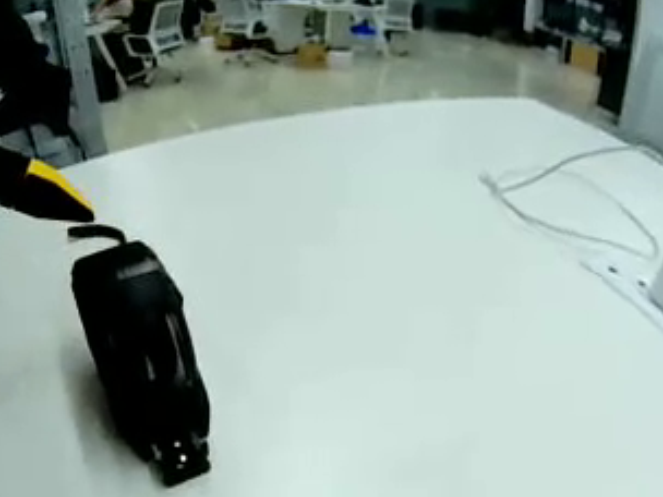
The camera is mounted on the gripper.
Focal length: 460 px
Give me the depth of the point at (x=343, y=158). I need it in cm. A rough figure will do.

Somewhere near 52 cm.

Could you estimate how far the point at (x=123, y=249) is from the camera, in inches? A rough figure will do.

Approximately 8 in.

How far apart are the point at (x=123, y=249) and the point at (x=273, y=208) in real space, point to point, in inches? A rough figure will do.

~9 in

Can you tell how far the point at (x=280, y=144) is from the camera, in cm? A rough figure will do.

Its depth is about 54 cm.

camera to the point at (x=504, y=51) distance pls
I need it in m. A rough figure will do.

It's about 5.12 m away.

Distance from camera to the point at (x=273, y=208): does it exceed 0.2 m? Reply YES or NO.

YES.

